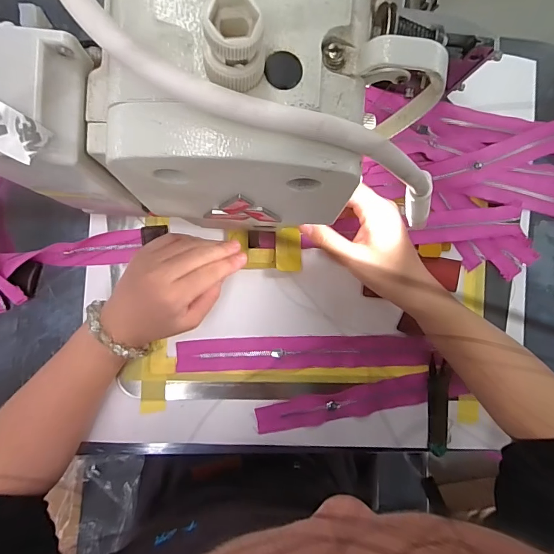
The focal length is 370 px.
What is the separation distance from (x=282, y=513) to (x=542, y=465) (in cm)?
34.1

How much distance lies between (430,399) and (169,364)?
0.910ft

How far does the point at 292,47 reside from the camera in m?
0.124

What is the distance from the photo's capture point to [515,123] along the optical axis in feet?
1.338

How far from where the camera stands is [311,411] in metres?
0.386

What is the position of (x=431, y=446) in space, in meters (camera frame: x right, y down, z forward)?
(0.164, 0.179, 0.395)

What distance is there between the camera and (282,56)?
0.404 feet

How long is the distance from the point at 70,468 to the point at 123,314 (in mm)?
337

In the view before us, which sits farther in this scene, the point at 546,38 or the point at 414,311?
the point at 546,38

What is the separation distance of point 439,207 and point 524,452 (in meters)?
0.244

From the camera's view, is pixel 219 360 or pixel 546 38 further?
pixel 546 38

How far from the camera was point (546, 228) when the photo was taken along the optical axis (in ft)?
1.355

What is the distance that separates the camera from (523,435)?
34.1 cm

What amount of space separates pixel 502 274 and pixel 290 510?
419mm

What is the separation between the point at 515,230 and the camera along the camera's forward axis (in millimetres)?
401

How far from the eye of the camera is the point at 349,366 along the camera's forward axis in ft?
1.283

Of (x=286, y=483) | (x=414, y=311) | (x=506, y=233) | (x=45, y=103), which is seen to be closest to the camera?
(x=45, y=103)

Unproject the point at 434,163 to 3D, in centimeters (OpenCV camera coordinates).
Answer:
(15.2, -10.9, 35.8)

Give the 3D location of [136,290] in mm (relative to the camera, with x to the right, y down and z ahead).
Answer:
(-112, 11, 299)

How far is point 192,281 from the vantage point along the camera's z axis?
0.979ft

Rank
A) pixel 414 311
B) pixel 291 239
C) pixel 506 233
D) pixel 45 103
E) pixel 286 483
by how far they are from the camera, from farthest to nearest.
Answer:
pixel 286 483 > pixel 506 233 > pixel 291 239 > pixel 414 311 > pixel 45 103

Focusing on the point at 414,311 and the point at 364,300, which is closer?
the point at 414,311

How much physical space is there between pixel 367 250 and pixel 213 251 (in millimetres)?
129
